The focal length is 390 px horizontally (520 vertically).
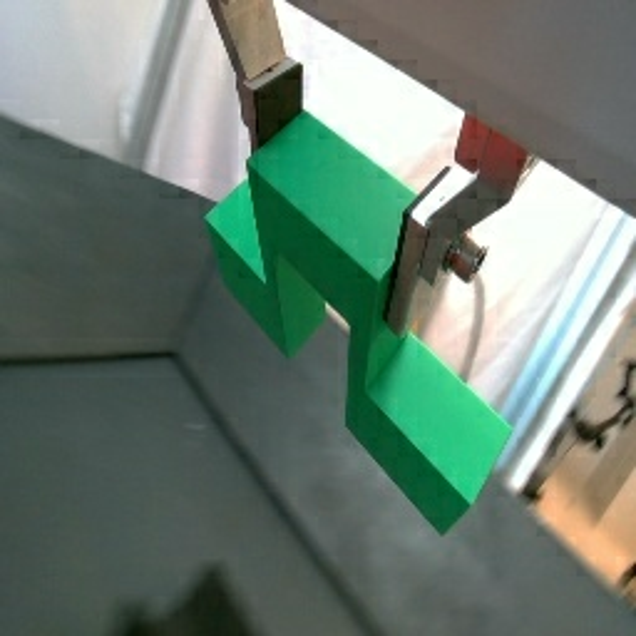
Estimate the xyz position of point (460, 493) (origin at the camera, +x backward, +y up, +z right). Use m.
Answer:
(-0.134, -0.045, 0.052)

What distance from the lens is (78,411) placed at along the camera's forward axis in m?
0.418

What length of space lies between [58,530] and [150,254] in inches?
12.52

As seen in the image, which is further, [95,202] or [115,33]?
[115,33]

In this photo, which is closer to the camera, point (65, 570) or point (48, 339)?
point (65, 570)

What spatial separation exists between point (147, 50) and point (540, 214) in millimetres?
927

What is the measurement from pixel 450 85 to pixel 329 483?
46.0cm

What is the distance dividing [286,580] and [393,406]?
319 millimetres

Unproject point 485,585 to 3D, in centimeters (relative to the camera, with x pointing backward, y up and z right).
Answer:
(-42.2, -21.7, 19.2)

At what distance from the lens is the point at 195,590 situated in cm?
32.2

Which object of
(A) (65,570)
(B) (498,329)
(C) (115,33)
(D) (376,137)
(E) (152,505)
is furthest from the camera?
(C) (115,33)

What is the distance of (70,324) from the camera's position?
463 mm

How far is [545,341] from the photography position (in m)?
0.497

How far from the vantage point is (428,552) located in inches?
17.36

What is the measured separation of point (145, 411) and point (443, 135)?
0.503 meters

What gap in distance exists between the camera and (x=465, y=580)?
0.426m

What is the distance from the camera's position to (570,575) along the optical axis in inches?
16.51

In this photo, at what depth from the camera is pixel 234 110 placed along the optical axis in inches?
35.78

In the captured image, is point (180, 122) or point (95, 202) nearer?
point (95, 202)

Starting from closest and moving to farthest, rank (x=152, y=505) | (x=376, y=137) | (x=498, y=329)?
(x=152, y=505)
(x=498, y=329)
(x=376, y=137)

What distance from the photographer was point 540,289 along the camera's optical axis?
0.518 meters

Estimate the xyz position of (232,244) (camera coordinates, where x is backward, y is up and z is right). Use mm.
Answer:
(-185, 27, -37)

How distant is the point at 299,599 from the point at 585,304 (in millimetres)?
425
